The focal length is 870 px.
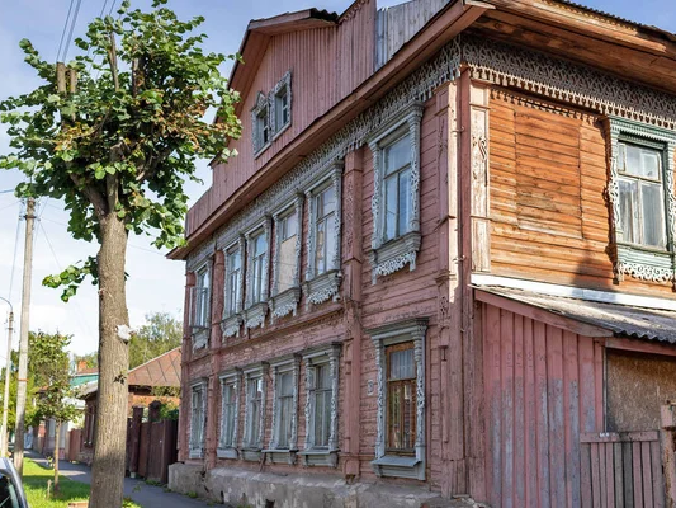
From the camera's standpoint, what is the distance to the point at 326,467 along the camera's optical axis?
15179mm

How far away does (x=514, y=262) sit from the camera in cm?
1193

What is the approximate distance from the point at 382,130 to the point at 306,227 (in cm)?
387

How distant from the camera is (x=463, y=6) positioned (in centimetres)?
1112

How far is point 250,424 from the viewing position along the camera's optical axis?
1974 cm

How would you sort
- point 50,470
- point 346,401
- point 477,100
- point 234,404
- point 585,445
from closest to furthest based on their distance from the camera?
point 585,445, point 477,100, point 346,401, point 234,404, point 50,470

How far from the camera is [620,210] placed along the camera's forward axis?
13.1 m

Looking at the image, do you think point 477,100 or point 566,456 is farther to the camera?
point 477,100

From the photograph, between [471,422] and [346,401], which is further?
[346,401]

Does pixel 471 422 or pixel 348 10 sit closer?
pixel 471 422

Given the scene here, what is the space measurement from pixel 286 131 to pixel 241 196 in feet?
9.13

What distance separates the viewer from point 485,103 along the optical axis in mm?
12081

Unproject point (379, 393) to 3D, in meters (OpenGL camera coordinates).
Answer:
(0.65, -2.15, -13.46)

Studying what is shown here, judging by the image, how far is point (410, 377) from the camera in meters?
12.8

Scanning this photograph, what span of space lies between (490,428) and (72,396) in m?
18.1

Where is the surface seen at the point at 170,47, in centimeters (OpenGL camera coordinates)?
(-198, 244, -1026)

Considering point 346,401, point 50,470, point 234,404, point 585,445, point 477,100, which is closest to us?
point 585,445

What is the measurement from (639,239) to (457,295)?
3.55m

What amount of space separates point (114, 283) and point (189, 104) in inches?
96.0

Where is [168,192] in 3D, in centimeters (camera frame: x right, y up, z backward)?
(-215, 78, -1100)

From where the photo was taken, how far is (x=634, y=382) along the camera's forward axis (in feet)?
33.7

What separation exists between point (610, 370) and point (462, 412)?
2097 mm

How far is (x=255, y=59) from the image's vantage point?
20725 millimetres
